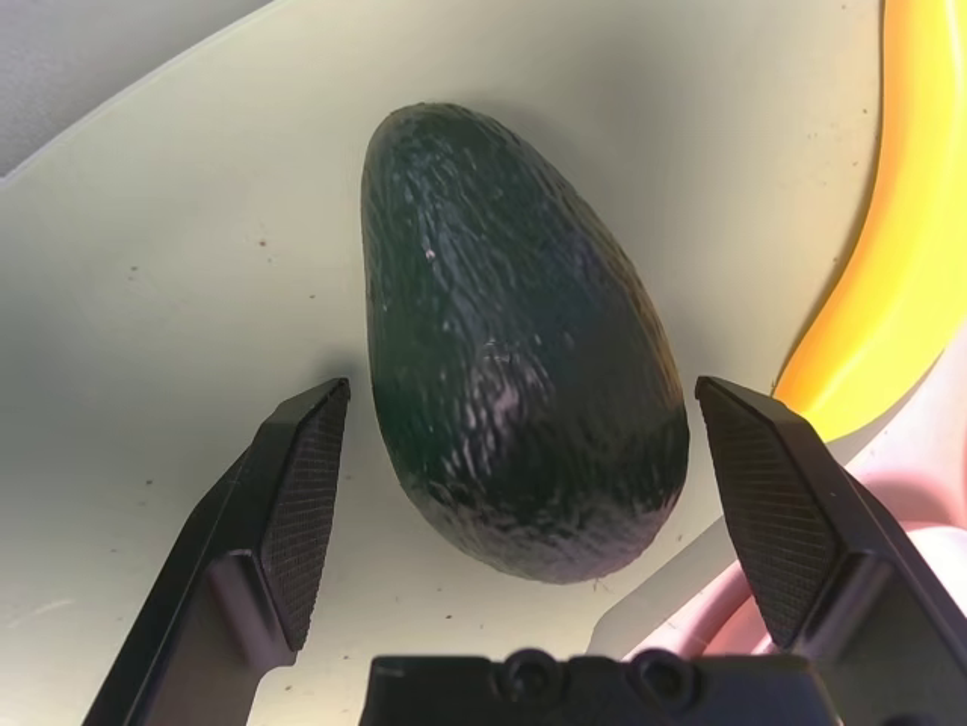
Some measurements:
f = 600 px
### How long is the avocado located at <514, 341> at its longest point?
Approx. 3.6 in

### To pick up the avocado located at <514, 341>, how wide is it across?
Approx. 2.1 in

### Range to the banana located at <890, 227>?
Approx. 7.1 in

